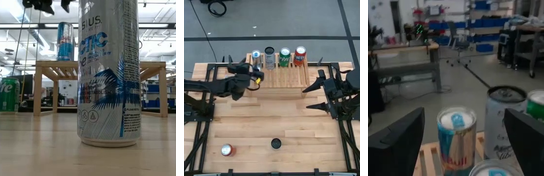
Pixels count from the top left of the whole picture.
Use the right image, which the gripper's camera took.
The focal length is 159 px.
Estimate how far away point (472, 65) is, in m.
4.33
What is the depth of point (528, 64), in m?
3.87
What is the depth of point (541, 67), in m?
3.97
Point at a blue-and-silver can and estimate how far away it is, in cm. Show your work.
Pixel: (456, 139)
Edge pixels: (438, 141), (475, 141)
Size in pixels = 475 - 438 = 37 px
True size ≈ 4.9 cm
Distance = focal length × true size / size in pixels = 159 × 4.9 / 37 = 21.1 cm
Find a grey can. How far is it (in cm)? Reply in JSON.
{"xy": [496, 123], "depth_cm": 21.6}
